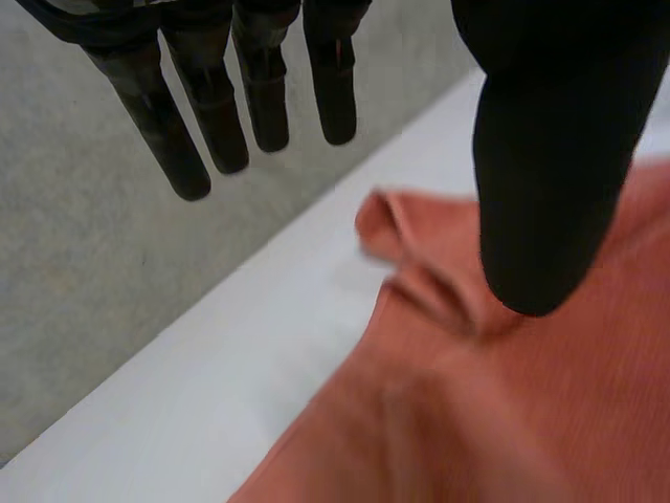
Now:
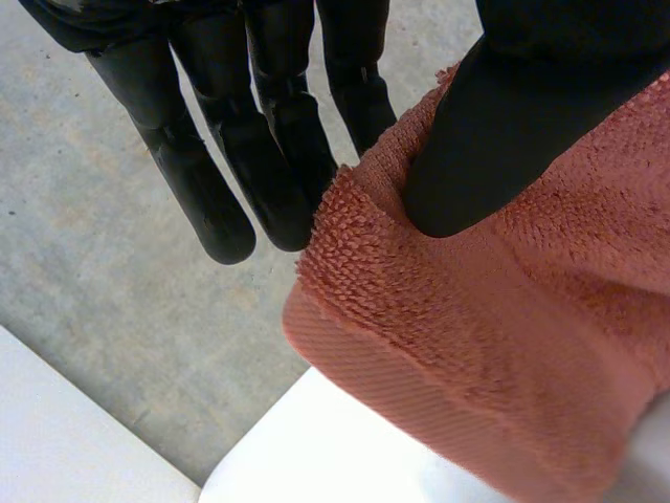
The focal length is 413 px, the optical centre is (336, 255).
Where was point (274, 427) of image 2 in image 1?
[82, 423]
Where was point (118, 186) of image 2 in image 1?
out of view
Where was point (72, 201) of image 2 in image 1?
out of view
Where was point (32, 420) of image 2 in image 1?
out of view
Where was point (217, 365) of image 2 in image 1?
[13, 354]
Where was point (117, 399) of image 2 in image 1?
out of view
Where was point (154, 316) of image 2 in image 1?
out of view
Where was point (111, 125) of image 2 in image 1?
out of view
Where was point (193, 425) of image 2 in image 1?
out of view
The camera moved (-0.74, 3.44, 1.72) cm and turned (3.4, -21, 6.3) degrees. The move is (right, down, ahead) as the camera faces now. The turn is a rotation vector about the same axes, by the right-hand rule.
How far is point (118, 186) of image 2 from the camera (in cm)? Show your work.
Match in image 1: out of view, so can't triangulate
Depth by eye ≈ 59.3 cm
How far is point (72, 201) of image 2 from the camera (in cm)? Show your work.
Match in image 1: out of view, so can't triangulate
Depth by eye ≈ 58.5 cm
